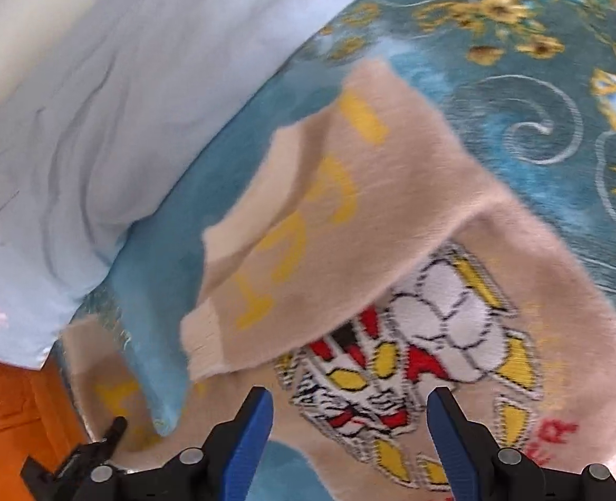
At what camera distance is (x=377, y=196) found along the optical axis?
0.229 metres

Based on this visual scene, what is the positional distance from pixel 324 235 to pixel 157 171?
272mm

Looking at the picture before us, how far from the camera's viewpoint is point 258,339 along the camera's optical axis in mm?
280

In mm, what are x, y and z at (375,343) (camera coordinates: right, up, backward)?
(55, -76, -257)

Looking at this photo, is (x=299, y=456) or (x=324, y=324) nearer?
(x=324, y=324)

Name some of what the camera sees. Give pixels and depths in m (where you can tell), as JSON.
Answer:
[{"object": "blanket", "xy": [578, 158], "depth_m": 0.187}, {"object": "sweater", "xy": [446, 274], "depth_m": 0.232}, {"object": "pillow", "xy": [77, 121]}]

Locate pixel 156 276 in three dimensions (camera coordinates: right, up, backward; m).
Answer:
(-0.216, -0.030, -0.431)

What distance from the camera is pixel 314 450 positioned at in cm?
28.3

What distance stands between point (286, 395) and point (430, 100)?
0.307 m

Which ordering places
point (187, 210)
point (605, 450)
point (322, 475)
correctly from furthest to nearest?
point (187, 210)
point (322, 475)
point (605, 450)

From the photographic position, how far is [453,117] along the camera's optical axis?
9.59 inches

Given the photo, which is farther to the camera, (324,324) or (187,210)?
(187,210)

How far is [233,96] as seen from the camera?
0.352 m

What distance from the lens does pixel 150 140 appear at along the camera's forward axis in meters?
0.373

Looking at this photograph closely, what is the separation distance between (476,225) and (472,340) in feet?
0.291

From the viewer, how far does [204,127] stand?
371 millimetres

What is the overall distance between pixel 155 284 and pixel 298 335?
0.273 m

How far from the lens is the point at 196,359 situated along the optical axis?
0.319 meters
